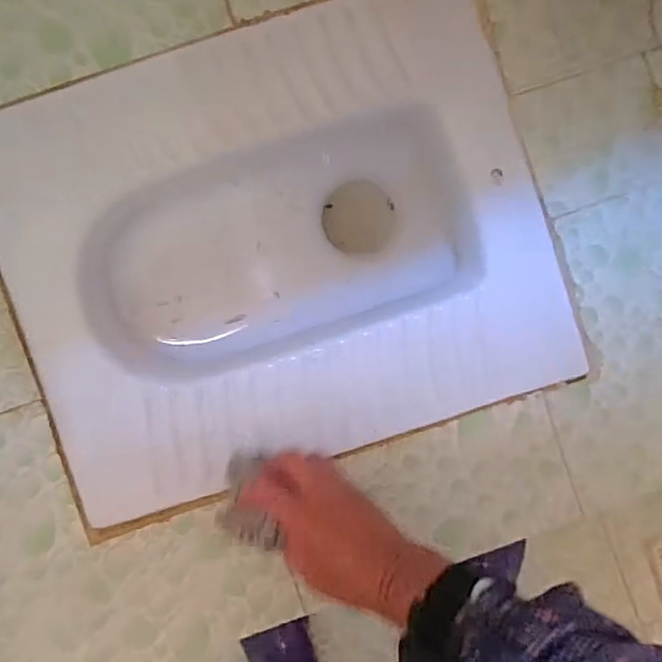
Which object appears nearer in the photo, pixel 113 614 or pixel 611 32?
pixel 611 32

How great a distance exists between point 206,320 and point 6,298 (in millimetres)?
210

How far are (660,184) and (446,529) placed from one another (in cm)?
39.6

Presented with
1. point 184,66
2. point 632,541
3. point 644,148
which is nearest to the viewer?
point 184,66

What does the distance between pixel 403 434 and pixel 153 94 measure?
1.367 feet

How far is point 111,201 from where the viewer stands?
518 mm

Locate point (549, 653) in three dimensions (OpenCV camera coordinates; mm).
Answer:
(115, 171, 332)

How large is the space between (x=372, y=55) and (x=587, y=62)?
7.91 inches

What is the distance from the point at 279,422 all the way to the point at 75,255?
260 mm

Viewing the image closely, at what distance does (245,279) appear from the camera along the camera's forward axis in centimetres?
63.5

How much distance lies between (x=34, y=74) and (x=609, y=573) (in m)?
0.926

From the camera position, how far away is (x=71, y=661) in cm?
56.9

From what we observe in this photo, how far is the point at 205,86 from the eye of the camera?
50.6 centimetres

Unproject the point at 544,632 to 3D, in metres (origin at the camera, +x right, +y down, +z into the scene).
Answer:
(0.116, 0.165, 0.342)

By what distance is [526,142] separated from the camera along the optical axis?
0.541m

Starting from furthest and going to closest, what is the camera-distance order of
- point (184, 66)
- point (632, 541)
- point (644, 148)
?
point (632, 541) > point (644, 148) > point (184, 66)

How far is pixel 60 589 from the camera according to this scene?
55.2 cm

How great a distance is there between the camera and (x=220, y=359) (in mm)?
629

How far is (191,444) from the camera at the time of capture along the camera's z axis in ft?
1.800

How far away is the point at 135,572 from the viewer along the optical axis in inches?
22.08

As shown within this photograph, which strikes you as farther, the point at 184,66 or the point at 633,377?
the point at 633,377

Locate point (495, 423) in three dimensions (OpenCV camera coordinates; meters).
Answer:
(0.159, 0.087, 0.577)
